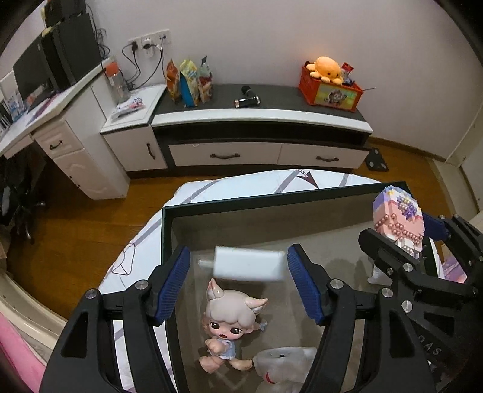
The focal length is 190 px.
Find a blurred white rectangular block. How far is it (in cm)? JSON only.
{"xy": [247, 263], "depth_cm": 11.5}
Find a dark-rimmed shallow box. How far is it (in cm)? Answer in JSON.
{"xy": [211, 203], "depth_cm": 12.8}
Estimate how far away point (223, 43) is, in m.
0.600
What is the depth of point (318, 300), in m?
0.061
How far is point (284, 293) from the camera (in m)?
0.137
